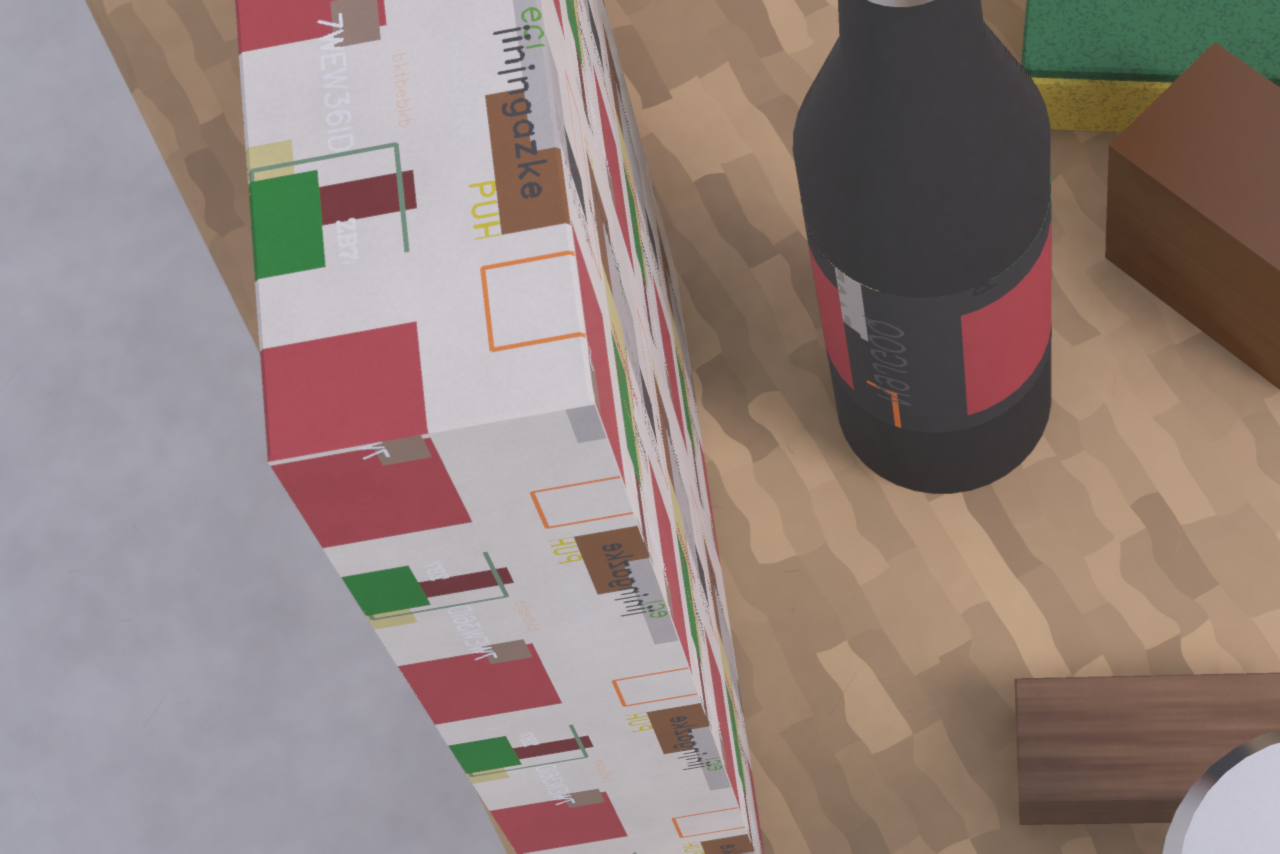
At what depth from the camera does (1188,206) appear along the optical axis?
2.281 ft

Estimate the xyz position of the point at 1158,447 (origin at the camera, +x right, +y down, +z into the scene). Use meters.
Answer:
(0.142, 0.006, 0.732)

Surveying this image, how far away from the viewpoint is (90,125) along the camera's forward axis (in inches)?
62.60

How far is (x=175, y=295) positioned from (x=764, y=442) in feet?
2.759

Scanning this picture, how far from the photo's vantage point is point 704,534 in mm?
681

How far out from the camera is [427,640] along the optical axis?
50.7 cm

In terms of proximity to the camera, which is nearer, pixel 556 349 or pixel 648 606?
pixel 556 349

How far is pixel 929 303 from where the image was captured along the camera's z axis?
635mm

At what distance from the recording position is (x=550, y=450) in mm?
441

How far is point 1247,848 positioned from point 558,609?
0.558ft

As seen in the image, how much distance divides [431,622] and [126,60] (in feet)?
1.277

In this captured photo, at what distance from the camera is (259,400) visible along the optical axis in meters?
1.494

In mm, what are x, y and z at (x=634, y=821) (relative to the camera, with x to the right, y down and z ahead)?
(-1, 91, 620)

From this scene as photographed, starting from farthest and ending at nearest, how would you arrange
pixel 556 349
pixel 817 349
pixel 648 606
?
1. pixel 817 349
2. pixel 648 606
3. pixel 556 349

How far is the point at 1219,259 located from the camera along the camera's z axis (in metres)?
0.704

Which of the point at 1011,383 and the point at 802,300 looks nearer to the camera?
the point at 1011,383

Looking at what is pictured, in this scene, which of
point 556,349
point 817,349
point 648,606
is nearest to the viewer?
point 556,349

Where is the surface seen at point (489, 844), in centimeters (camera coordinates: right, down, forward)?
(-7.7, 21.3, 136.5)

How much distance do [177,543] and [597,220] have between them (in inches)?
39.19

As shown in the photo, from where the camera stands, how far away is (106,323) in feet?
5.019

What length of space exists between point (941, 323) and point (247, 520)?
87.1 centimetres

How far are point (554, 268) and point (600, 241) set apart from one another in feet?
0.211

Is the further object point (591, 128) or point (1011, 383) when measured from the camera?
point (1011, 383)
